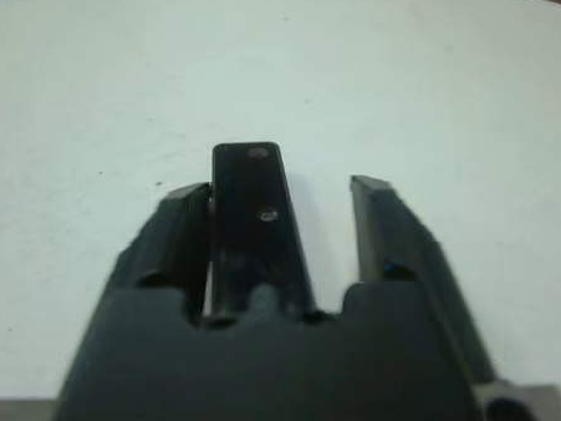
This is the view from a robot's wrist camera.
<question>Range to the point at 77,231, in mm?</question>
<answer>135</answer>
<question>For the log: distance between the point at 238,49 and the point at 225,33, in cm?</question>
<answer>4.5</answer>
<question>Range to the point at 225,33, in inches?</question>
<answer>12.7</answer>
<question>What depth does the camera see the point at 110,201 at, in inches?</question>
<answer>5.8</answer>
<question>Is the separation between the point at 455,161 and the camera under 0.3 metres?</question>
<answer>yes</answer>
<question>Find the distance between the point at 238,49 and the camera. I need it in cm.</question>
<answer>29.0</answer>
